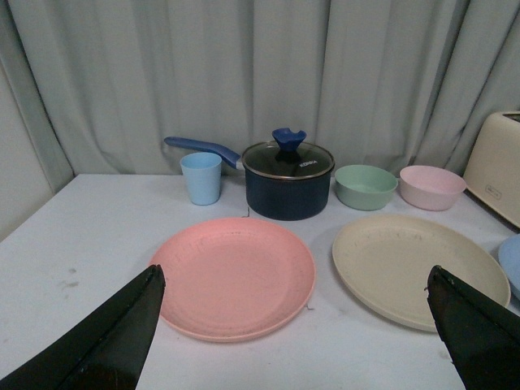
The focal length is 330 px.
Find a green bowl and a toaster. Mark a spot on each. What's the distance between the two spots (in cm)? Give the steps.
Green bowl: pixel (374, 186), depth ~ 66.3 cm
Toaster: pixel (491, 174), depth ~ 59.7 cm
Gap in the image plane ~ 19.7 cm
Depth gap = 66.3 - 59.7 = 6.6 cm
Total distance = sqrt(gap in the image plane**2 + depth gap**2) = sqrt(19.7**2 + 6.6**2) = 20.8 cm
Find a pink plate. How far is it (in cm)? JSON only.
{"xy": [240, 274], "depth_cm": 46.0}
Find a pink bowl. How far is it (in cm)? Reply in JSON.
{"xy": [431, 180], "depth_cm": 67.4}
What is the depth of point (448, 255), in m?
0.486
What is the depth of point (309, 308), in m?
0.412
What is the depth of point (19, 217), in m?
0.587
